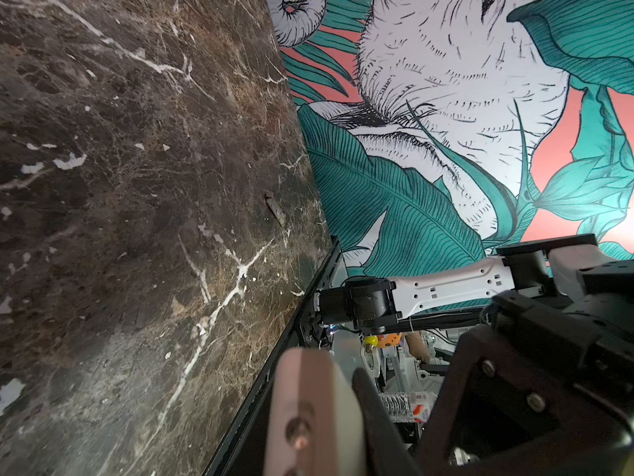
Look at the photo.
Pixel (275,167) is at a depth of 48.4 cm.
distance from pixel (607,80) to pixel (183,110) is roughly 81.9 cm
As the crow flies, pixel (176,18) to pixel (219,241) is 24.5 cm.
